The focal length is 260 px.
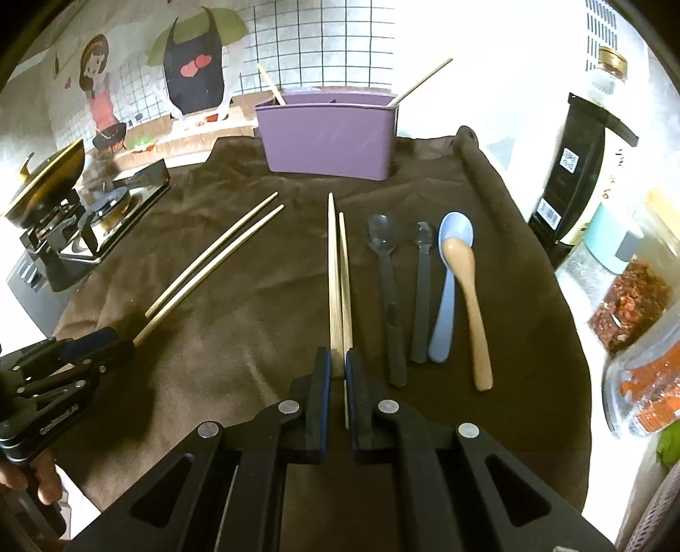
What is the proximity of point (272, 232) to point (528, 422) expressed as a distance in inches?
10.81

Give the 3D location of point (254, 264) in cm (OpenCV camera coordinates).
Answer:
(-7.6, -2.1, 22.6)

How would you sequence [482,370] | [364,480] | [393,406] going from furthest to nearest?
[482,370] → [364,480] → [393,406]

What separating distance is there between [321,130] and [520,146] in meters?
0.241

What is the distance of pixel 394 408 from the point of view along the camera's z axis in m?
0.075

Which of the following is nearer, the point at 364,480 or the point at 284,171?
the point at 364,480

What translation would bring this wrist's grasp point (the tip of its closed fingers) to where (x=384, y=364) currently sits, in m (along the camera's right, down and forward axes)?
(0.028, 0.013, 0.034)

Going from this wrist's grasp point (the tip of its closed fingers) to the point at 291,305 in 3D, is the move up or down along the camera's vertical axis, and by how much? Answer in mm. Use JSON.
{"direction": "up", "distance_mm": 23}

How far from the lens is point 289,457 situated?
0.062 m

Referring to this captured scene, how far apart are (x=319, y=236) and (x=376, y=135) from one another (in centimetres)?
14.8

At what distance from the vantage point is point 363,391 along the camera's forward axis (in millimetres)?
86

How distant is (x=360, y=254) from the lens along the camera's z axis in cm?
22.9

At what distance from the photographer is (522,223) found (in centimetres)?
19.9

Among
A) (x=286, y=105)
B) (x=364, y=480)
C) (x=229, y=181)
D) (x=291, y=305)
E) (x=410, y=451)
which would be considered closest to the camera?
(x=410, y=451)

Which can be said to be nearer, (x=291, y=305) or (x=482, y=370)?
(x=482, y=370)

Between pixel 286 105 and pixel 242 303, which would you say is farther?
pixel 286 105

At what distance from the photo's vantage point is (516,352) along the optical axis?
0.157 metres

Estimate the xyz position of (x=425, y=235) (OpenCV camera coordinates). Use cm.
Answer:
(8.5, -5.2, 24.5)

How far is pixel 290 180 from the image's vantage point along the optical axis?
12.60 inches

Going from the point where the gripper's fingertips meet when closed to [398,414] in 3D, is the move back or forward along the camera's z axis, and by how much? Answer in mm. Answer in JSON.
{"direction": "back", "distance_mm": 58}

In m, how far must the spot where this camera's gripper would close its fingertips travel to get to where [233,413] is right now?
0.080

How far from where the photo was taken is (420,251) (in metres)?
0.230

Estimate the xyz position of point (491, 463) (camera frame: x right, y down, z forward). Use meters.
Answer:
(0.041, 0.048, 0.050)

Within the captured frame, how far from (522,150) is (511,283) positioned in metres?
0.168

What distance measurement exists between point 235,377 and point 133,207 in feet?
1.274

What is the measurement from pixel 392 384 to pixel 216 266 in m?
0.183

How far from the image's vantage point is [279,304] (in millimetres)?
196
